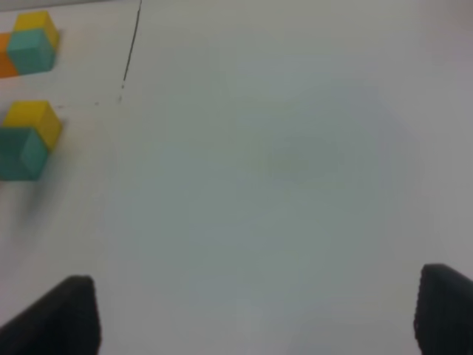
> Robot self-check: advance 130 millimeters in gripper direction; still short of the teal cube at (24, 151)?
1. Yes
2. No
1
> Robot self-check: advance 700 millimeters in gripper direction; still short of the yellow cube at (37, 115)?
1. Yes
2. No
2
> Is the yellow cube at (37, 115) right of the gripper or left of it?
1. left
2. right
1
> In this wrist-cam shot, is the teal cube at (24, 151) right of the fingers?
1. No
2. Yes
1
